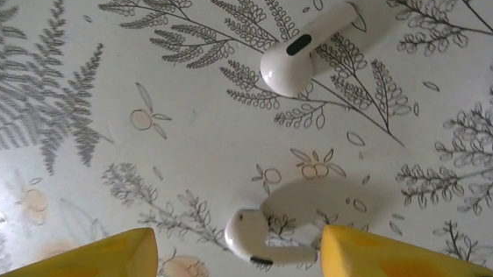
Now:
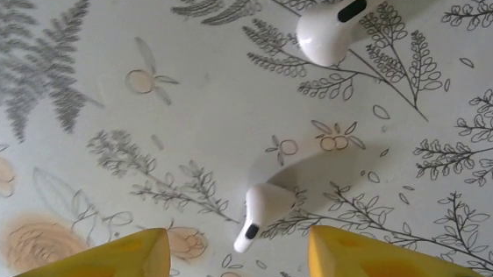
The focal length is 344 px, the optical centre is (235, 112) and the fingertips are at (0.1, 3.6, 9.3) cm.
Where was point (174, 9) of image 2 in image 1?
[164, 57]
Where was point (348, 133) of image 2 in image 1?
[327, 161]
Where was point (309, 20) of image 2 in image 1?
[267, 56]
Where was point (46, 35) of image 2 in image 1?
[69, 85]
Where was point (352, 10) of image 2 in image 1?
[298, 44]
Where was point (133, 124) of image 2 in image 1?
[137, 157]
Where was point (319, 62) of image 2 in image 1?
[285, 93]
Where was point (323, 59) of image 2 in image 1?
[286, 89]
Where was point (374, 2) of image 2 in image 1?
[320, 36]
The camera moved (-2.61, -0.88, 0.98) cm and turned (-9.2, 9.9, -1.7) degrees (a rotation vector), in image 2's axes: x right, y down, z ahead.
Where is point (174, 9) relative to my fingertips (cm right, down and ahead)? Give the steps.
Match in image 1: (164, 57)
Lens distortion: small
Without the rotation = (164, 57) rotated by (9.2, -9.9, 1.7) degrees = (97, -10)
Disparity in x = 97 - 174 = -77 px
Pixels from centre = 97 - 235 = -138 px
Depth = (focal length · move right - pixels from centre · move ahead) / disparity = (344 · (-2.61) - (-138) · 0.98) / (-77) = (-897.84 - (-135.24)) / (-77) = -762.6 / (-77) = 9.9 cm
Right of the camera = (x - centre x) · depth / focal length = (174 - 235) · 9.9 / 344 = -1.8 cm
Down from the camera = (y - centre y) · depth / focal length = (9 - 112) · 9.9 / 344 = -3.0 cm
Offset = (right, down, depth) - fingertips = (-1.8, -3.0, 9.9) - (0.1, 3.6, 9.3) = (-1.9, -6.6, 0.6) cm
Between the fingers? no
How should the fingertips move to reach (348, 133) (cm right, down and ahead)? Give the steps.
Match in image 1: (327, 161)
Lens distortion: small
Without the rotation = (327, 161) rotated by (9.2, -9.9, 1.7) degrees = (264, 106)
Disparity in x = 264 - 348 = -84 px
Pixels from centre = 264 - 235 = 29 px
Depth = (focal length · move right - pixels from centre · move ahead) / disparity = (344 · (-2.61) - 29 · 0.98) / (-84) = (-897.84 - 28.42) / (-84) = -926.26 / (-84) = 11.0 cm
Right of the camera = (x - centre x) · depth / focal length = (348 - 235) · 11.0 / 344 = 3.6 cm
Down from the camera = (y - centre y) · depth / focal length = (133 - 112) · 11.0 / 344 = 0.7 cm
Offset = (right, down, depth) - fingertips = (3.6, 0.7, 11.0) - (0.1, 3.6, 9.3) = (3.5, -2.9, 1.7) cm
Between the fingers? no
